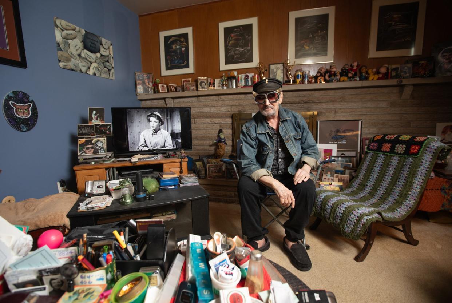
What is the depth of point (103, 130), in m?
2.129
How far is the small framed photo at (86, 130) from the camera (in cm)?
203.1
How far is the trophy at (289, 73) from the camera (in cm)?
260.9
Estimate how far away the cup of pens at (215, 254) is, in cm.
77.7
